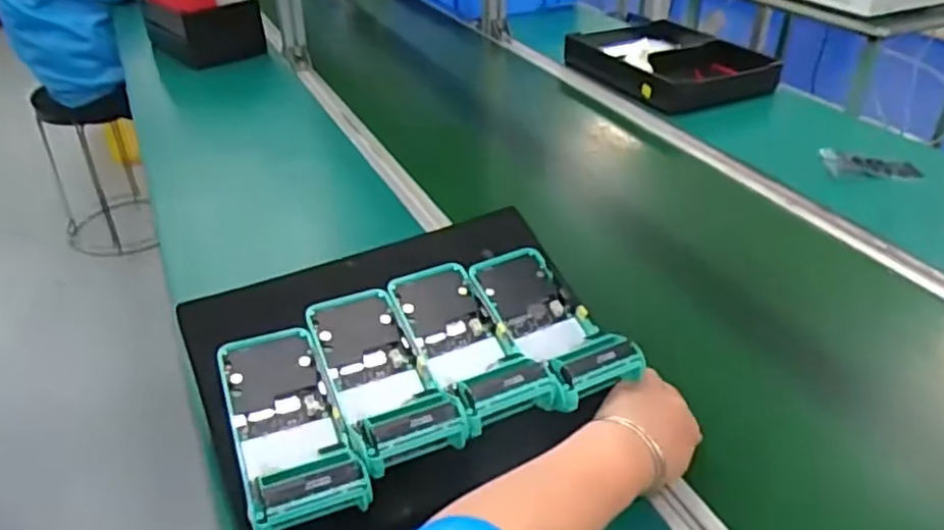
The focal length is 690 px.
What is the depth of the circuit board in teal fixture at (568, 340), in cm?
59.5
